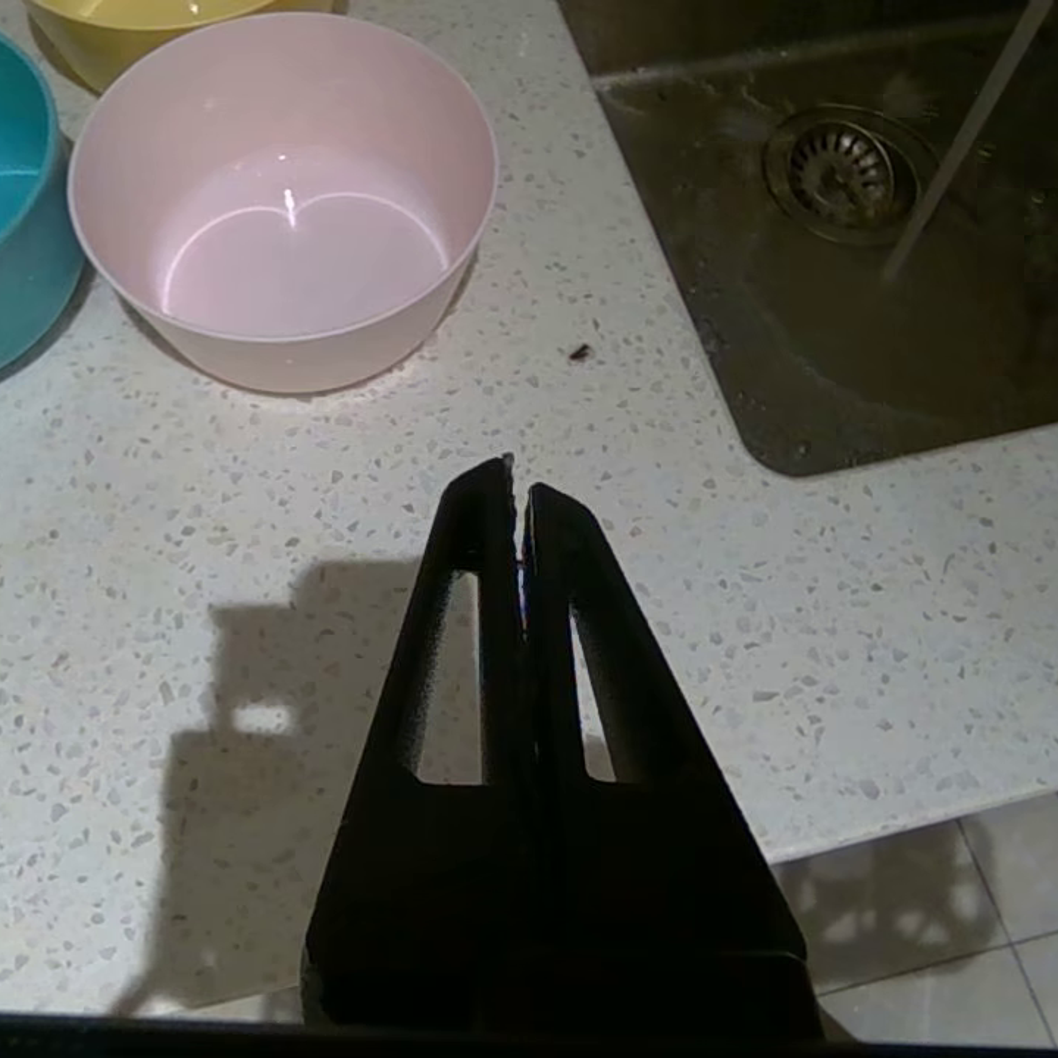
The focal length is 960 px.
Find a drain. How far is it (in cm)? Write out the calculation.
Pixel: (847, 163)
Endpoints: (772, 135), (911, 205)
Apparent size = √((911 - 772)² + (205 - 135)²) = 156 px
Physical size ≈ 9.4 cm
Depth = focal length × physical size / apparent size = 960 × 9.4 / 156 = 57.8 cm
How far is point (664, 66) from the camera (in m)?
0.60
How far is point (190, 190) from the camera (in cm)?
31.2
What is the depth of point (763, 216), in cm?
56.5
